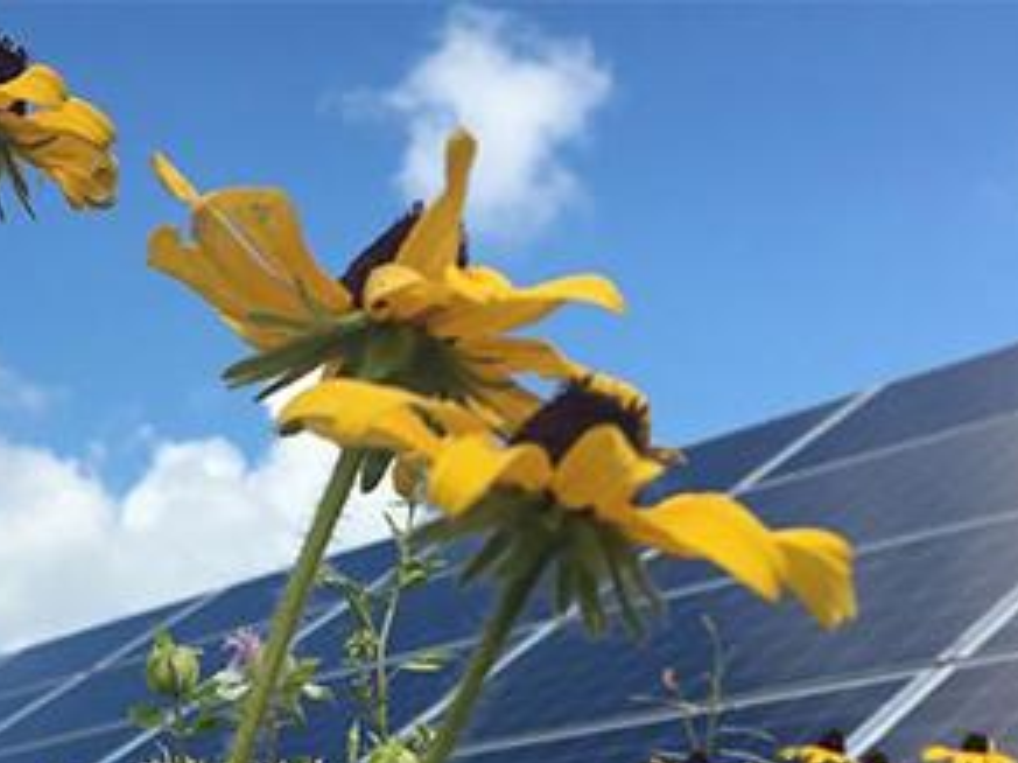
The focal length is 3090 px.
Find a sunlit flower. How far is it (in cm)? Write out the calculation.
Position in the image: (372, 295)
Edge pixels: (152, 246), (617, 309)
Size in the image = sqrt((617 - 152)^2 + (309 - 246)^2) = 469 px
Physical size: about 7.7 cm
Distance from the camera = focal length * physical size / size in the image = 3090 * 7.7 / 469 = 50.7 cm
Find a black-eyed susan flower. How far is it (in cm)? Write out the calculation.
Position in the image: (582, 495)
Edge pixels: (295, 397), (855, 593)
Size in the image = sqrt((855 - 295)^2 + (593 - 397)^2) = 593 px
Physical size: about 8.7 cm
Distance from the camera = focal length * physical size / size in the image = 3090 * 8.7 / 593 = 45.3 cm
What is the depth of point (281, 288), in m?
0.512
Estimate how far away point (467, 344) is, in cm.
50.6
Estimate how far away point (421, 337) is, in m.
0.507
